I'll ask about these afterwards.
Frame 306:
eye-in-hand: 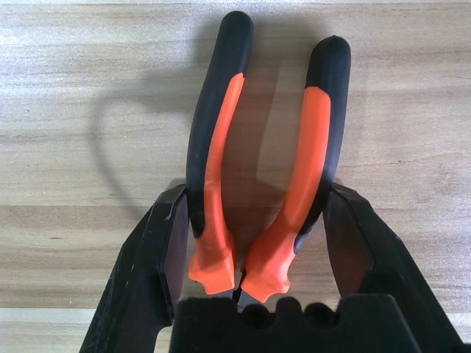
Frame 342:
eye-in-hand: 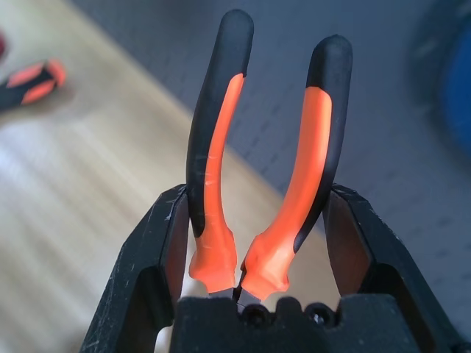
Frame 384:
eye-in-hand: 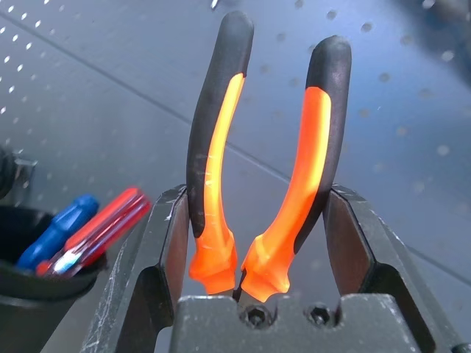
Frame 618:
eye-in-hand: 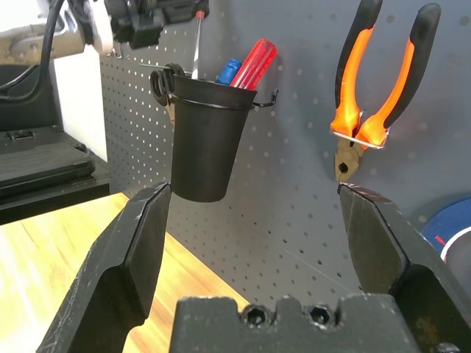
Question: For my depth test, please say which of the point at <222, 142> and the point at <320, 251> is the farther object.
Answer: The point at <320, 251>.

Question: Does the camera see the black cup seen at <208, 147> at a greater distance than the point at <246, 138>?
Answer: No.

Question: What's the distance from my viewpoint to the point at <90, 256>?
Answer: 79 millimeters.

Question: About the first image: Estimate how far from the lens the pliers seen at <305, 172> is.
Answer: 104 millimeters.

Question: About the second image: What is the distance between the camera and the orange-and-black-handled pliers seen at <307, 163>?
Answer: 103 millimeters.

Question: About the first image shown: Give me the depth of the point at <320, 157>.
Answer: 101 millimeters.

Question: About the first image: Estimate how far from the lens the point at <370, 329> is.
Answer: 55 millimeters.

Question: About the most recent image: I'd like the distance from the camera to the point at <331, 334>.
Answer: 54 millimeters.

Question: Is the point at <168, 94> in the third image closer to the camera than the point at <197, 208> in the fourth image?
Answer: Yes.

